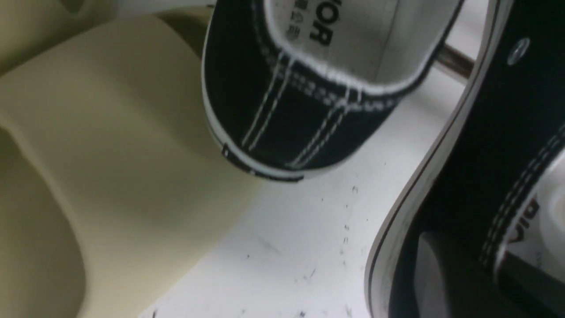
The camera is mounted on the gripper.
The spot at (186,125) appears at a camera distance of 170 millimeters.
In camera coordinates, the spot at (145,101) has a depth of 164 millimeters.
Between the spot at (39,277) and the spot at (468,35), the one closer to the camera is the spot at (39,277).
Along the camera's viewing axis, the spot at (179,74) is 177 millimeters out.
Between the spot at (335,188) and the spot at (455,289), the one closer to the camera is the spot at (455,289).
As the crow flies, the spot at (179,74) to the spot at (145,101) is 22 millimeters.
